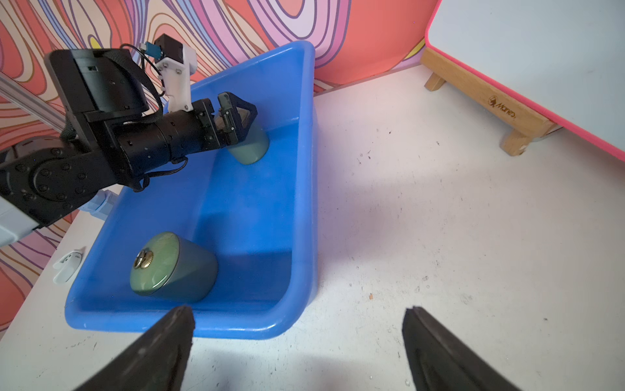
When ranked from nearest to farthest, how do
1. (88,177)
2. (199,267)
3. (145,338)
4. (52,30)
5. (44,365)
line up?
(145,338)
(88,177)
(199,267)
(44,365)
(52,30)

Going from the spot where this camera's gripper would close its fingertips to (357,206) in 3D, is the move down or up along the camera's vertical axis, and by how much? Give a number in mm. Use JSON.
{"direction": "up", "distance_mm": 35}

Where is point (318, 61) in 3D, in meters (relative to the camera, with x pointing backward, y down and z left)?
(-0.468, -0.266, -0.036)

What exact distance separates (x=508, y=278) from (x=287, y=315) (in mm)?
230

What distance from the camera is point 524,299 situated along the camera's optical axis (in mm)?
212

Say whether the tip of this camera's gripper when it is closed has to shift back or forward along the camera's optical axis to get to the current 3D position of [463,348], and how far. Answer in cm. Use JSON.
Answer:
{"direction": "back", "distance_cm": 2.4}

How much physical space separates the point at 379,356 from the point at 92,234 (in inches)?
27.30

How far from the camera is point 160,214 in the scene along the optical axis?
0.376 metres

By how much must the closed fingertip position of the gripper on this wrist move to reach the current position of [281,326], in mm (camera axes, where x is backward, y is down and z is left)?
(-68, 41, 16)

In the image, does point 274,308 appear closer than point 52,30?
Yes

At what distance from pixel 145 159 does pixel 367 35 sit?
1.412ft

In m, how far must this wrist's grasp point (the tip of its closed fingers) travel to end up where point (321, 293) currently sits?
0.199

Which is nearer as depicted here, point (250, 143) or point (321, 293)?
point (321, 293)

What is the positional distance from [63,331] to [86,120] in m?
0.444

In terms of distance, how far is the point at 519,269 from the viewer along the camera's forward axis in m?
0.224

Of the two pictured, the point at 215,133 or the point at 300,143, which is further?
the point at 215,133

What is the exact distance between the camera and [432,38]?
1.115 feet

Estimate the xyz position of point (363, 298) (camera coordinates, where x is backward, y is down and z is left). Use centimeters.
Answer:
(-26.2, 11.5, -7.3)

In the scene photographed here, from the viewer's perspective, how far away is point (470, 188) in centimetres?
27.9

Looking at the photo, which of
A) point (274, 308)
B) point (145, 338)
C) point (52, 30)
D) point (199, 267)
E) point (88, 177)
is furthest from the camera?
point (52, 30)

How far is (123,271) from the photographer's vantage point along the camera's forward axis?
12.09 inches

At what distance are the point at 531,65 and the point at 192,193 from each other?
0.531m

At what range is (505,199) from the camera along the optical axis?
0.258 meters

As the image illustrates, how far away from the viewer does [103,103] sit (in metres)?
0.226

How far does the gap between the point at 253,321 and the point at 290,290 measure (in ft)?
0.119

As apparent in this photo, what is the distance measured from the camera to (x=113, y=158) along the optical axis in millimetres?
243

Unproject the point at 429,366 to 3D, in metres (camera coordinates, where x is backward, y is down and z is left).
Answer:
(-0.082, 0.060, -0.048)
